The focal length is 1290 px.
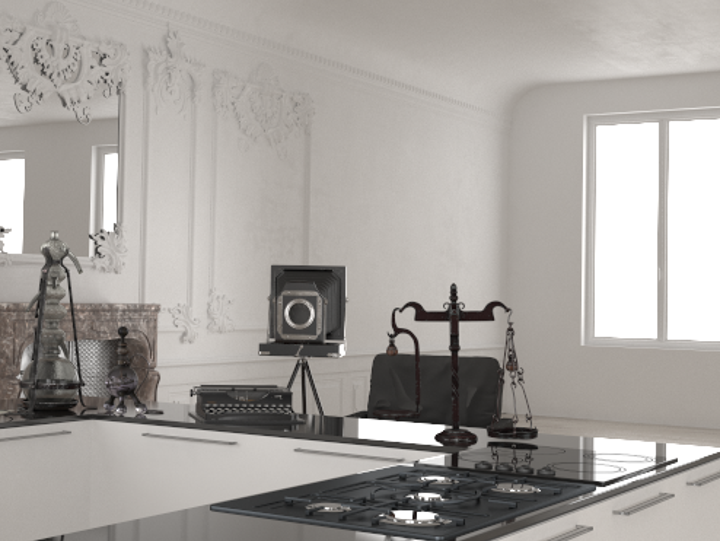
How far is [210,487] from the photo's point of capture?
4259 mm

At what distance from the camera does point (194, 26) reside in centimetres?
989

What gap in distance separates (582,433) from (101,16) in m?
6.78

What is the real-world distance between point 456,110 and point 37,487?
10343mm

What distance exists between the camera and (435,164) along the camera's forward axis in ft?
44.9

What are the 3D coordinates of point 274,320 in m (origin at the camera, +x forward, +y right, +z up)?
(8.62, -0.57, -0.33)

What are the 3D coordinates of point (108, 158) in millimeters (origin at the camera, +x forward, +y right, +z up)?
(9040, -1789, 799)

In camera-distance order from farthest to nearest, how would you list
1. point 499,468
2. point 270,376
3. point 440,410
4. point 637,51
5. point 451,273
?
point 451,273, point 637,51, point 270,376, point 440,410, point 499,468

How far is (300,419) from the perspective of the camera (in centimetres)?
447

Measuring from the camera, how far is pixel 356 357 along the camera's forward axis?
1218 cm

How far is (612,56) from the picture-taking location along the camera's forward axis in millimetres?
13366

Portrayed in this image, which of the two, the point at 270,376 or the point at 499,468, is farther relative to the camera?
the point at 270,376

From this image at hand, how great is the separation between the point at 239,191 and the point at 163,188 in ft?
3.33

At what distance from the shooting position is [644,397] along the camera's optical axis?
1457cm

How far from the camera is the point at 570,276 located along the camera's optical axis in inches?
591

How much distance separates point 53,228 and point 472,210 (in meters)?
6.84

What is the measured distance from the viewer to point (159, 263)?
9563 millimetres

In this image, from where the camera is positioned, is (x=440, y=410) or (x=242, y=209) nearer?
(x=440, y=410)

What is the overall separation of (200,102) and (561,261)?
6.29 metres

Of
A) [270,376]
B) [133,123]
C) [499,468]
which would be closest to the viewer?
[499,468]

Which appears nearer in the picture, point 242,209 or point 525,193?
point 242,209

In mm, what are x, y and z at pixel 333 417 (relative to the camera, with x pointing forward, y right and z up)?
(4641, -99, -527)

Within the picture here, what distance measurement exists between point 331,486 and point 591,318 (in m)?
12.4
